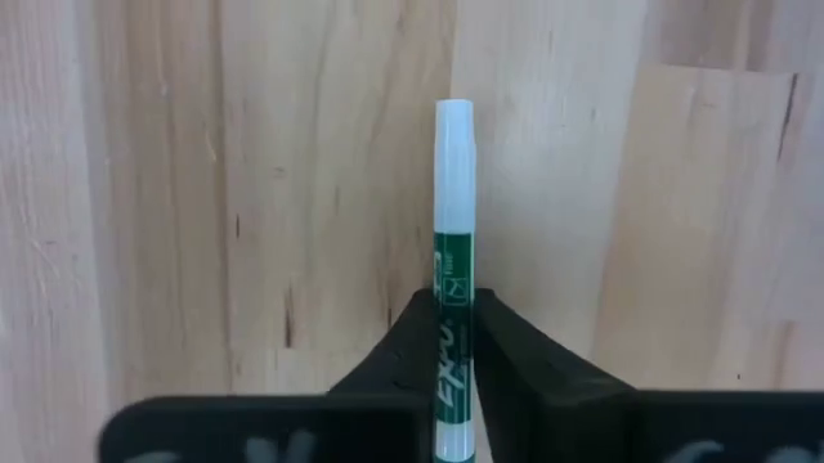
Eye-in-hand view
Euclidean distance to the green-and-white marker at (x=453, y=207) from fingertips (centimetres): 4
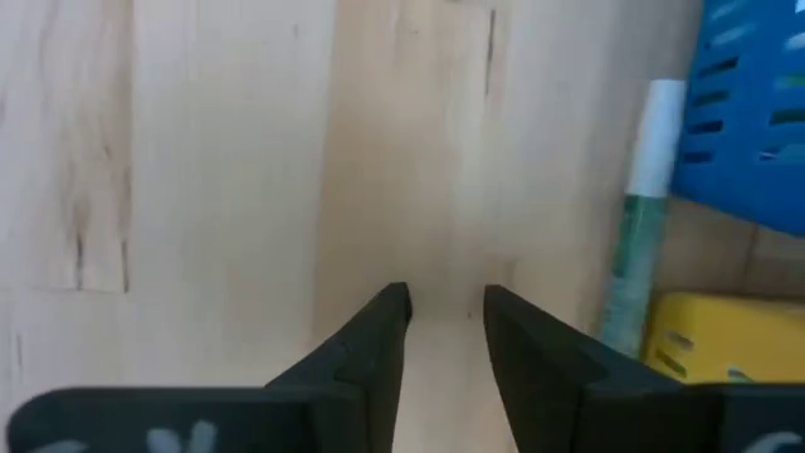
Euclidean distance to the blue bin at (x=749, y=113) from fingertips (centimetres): 8
